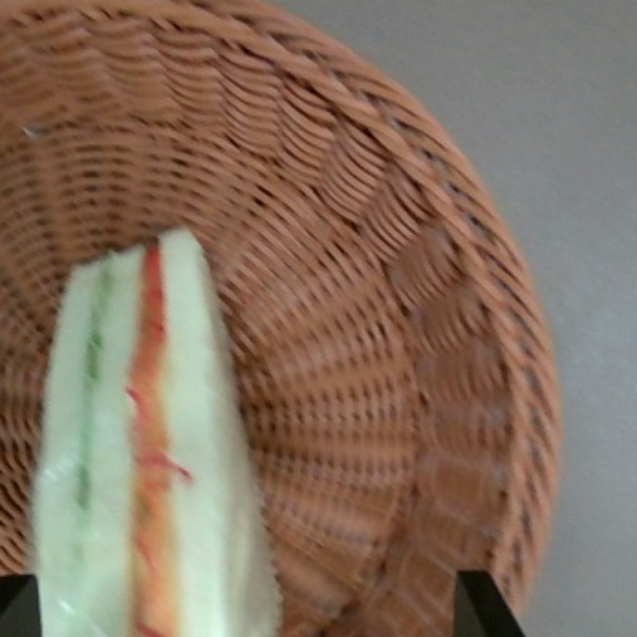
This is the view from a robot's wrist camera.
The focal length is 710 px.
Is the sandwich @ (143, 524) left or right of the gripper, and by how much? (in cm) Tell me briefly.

Roughly 3.7 centimetres to the left for the sandwich @ (143, 524).

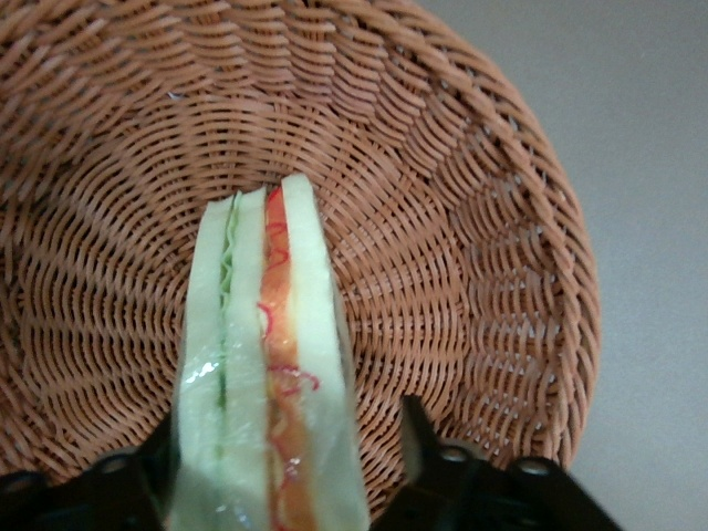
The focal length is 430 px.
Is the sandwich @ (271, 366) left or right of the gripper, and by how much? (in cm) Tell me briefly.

Roughly 1.4 centimetres to the left for the sandwich @ (271, 366).

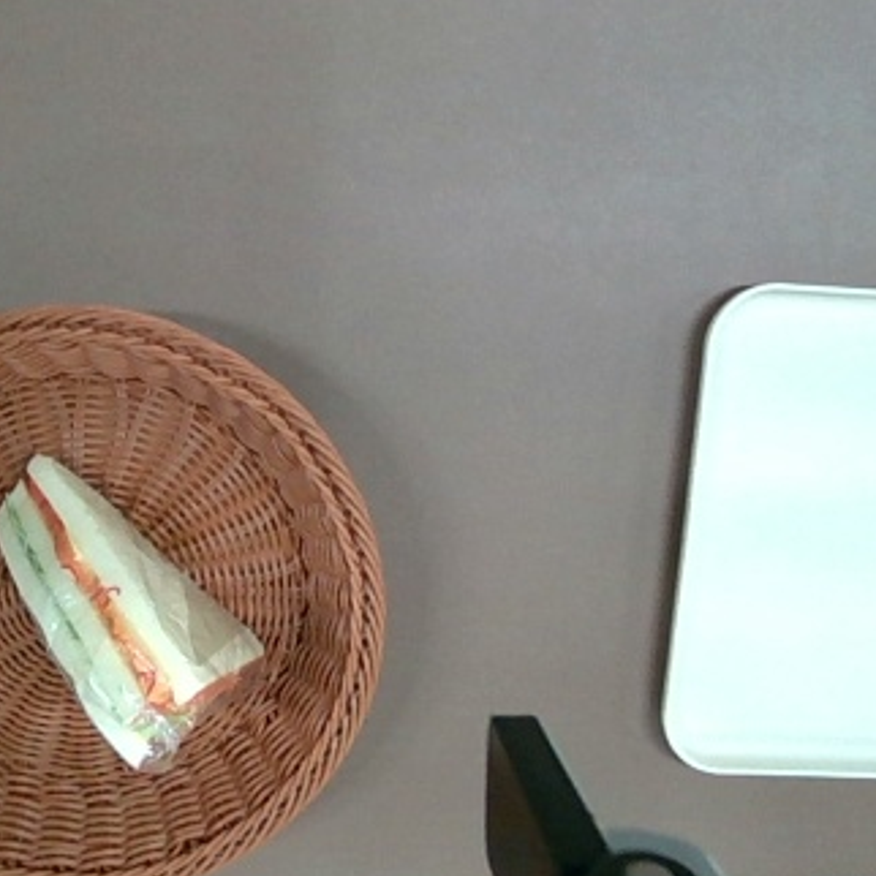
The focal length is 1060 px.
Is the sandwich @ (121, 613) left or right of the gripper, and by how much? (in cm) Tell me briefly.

Roughly 7.0 centimetres to the left for the sandwich @ (121, 613).

